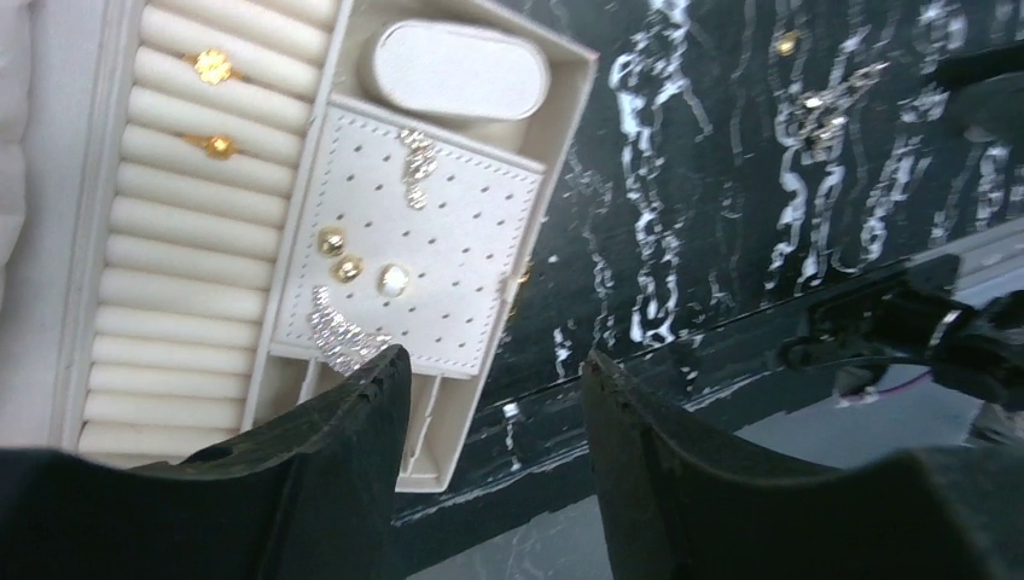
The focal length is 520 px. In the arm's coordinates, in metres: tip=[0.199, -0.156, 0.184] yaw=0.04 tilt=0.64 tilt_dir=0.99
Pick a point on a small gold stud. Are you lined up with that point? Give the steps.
Small gold stud: at (332, 235)
Going straight down, the gripper lands at: (411, 262)
Gap right in the picture ≈ -0.032 m
Gap up in the picture ≈ 0.015 m
Picture right, in the arm's axes = (cos(yaw), sin(yaw)) = (cos(0.04), sin(0.04)) = (0.999, 0.040)
Picture up, in the arm's axes = (-sin(yaw), cos(yaw)) = (-0.040, 0.999)
Move = gap right · picture right + gap up · picture up = -0.032 · (0.999, 0.040) + 0.015 · (-0.040, 0.999) = (-0.033, 0.014) m
New position = tip + move = (0.199, -0.156) + (-0.033, 0.014) = (0.166, -0.142) m
Distance to move = √((-0.033)² + 0.014²) = 0.036 m
Lined up (within 0.02 m)? 0.036 ≥ 0.02, so no
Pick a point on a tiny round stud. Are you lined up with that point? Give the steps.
Tiny round stud: at (347, 268)
Going straight down, the gripper lands at: (411, 262)
Gap right in the picture ≈ -0.028 m
Gap up in the picture ≈ 0.000 m
Picture right, in the arm's axes = (cos(yaw), sin(yaw)) = (cos(0.04), sin(0.04)) = (0.999, 0.040)
Picture up, in the arm's axes = (-sin(yaw), cos(yaw)) = (-0.040, 0.999)
Move = gap right · picture right + gap up · picture up = -0.028 · (0.999, 0.040) + 0.000 · (-0.040, 0.999) = (-0.028, -0.001) m
New position = tip + move = (0.199, -0.156) + (-0.028, -0.001) = (0.171, -0.157) m
Distance to move = √((-0.028)² + (-0.001)²) = 0.028 m
Lined up (within 0.02 m)? 0.028 ≥ 0.02, so no
